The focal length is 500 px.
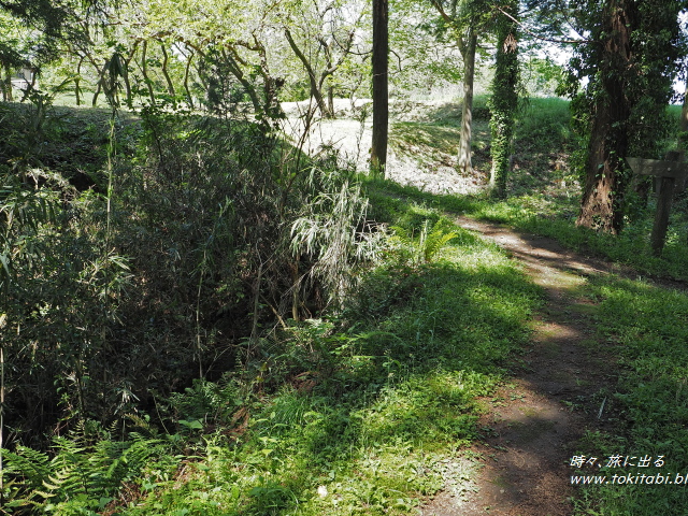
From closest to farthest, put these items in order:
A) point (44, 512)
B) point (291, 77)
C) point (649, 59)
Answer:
1. point (44, 512)
2. point (649, 59)
3. point (291, 77)

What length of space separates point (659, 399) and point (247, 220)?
450 cm

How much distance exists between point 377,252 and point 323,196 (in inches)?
41.1

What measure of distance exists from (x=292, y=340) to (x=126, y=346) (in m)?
1.74

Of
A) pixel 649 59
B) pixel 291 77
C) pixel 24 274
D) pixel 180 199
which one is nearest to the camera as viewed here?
pixel 24 274

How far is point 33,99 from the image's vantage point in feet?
15.1

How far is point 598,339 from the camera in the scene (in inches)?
197

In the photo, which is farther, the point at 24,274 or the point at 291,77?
the point at 291,77

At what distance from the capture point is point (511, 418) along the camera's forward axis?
383 centimetres

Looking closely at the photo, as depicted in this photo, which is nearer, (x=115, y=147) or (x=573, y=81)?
(x=115, y=147)

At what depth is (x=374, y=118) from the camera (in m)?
12.8

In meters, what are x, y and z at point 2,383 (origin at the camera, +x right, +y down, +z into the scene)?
(-2.36, 0.87, 3.49)

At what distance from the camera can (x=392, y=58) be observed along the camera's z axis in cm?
2484

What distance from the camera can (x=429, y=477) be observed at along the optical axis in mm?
3240

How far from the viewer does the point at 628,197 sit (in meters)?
9.30

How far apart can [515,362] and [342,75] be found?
18.4 metres

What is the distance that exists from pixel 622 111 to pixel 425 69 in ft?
46.8

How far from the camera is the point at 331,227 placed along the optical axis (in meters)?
5.84

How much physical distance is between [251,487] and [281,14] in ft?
54.3

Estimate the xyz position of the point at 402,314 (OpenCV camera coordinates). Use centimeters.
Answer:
(64, 62, 546)

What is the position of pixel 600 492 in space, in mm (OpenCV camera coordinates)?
(1554, 1424, 3000)

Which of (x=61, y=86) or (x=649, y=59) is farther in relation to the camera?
(x=649, y=59)

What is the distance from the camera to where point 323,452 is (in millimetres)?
3493
